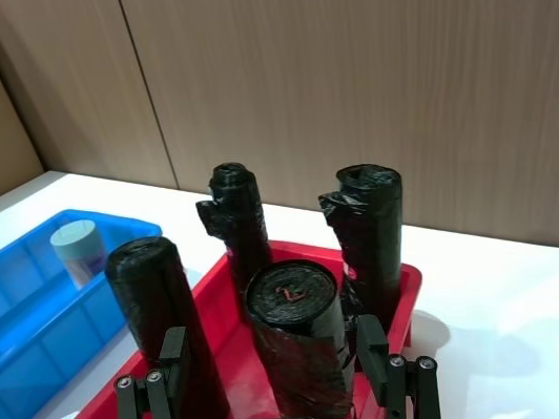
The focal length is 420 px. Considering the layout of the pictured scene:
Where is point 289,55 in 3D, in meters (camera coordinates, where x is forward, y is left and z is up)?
(0.477, -0.011, 0.179)

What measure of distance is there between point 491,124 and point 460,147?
37mm

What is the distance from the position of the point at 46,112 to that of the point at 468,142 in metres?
0.73

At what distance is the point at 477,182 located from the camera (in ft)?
1.48

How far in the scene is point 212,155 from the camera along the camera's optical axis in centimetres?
62.2

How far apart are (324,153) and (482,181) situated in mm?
183

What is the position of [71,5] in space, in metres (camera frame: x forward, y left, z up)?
(0.598, 0.310, 0.305)

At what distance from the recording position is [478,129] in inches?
16.59

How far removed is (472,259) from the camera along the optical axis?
0.45m

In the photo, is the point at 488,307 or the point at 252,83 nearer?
the point at 488,307

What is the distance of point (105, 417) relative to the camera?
0.27m

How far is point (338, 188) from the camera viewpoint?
0.971 ft

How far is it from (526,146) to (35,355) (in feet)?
1.60

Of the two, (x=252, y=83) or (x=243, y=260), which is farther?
(x=252, y=83)

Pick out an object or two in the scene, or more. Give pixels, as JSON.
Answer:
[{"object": "clear lidded cotton-swab jar", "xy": [77, 250]}]

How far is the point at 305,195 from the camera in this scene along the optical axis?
22.71 inches

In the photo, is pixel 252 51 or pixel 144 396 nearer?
pixel 144 396

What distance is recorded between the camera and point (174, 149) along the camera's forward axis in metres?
0.66
